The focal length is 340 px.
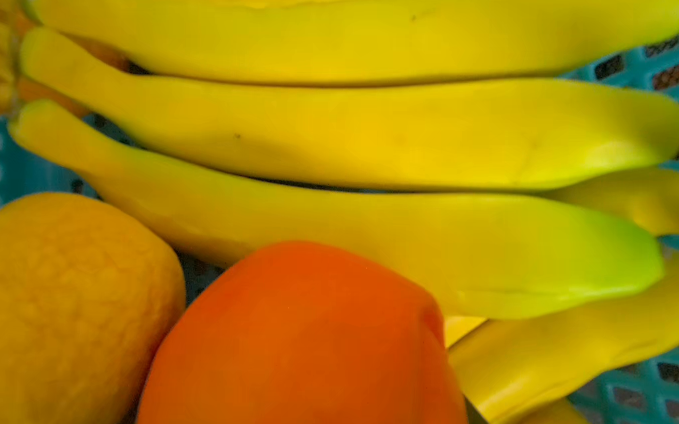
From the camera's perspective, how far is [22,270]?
6.6 centimetres

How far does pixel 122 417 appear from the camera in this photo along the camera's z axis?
0.245ft

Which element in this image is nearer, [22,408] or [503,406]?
[22,408]

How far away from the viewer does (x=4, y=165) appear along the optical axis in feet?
0.36

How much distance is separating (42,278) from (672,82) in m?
0.18

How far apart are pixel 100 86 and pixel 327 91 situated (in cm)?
6.3

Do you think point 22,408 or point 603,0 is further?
point 603,0

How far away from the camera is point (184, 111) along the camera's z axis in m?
0.09

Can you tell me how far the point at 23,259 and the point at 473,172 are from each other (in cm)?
10.8

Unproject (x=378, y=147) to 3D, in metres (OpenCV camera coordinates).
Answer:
(0.010, -0.016, 0.092)

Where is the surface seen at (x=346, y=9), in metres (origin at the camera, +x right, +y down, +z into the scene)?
(0.001, -0.053, 0.094)

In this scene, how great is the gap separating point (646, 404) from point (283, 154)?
0.14m

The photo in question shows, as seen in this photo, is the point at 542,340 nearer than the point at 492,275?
No

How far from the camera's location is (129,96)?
89 millimetres

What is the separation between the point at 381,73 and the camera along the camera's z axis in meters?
0.10

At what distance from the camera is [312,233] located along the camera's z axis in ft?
0.30

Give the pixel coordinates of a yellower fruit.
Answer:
(24, 328)

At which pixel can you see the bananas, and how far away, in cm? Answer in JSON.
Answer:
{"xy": [335, 130], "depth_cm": 9.1}

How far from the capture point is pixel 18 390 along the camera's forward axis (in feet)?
0.20
